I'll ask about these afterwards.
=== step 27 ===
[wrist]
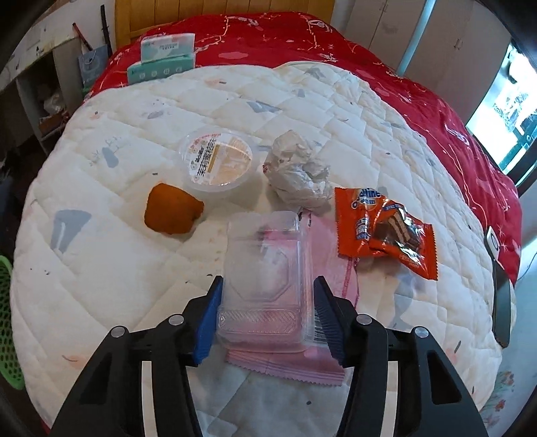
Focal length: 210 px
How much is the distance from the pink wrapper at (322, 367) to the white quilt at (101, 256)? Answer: around 174 mm
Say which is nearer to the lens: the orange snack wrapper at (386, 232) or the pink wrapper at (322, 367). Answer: the pink wrapper
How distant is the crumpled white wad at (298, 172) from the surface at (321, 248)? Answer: around 55 mm
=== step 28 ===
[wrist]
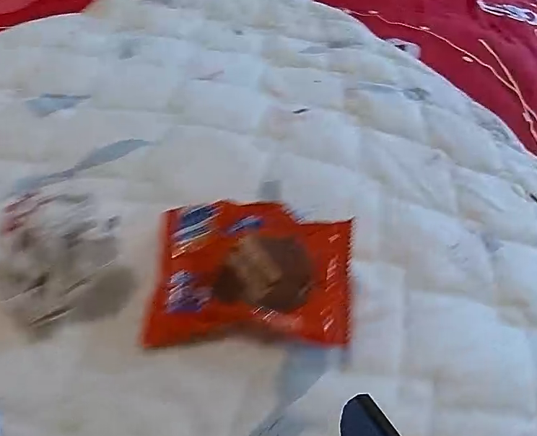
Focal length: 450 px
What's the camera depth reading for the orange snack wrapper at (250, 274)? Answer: around 196 mm
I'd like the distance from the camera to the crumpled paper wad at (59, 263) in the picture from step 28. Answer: around 220 mm
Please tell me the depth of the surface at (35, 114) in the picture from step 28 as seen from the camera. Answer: around 313 mm
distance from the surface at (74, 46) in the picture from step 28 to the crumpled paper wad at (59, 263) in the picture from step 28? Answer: around 287 mm
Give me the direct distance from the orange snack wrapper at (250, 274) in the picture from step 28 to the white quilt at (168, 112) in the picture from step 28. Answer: around 180 mm
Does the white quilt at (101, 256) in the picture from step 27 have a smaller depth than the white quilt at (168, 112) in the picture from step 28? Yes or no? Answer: yes
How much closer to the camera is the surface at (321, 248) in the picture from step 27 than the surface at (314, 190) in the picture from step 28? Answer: 147 mm
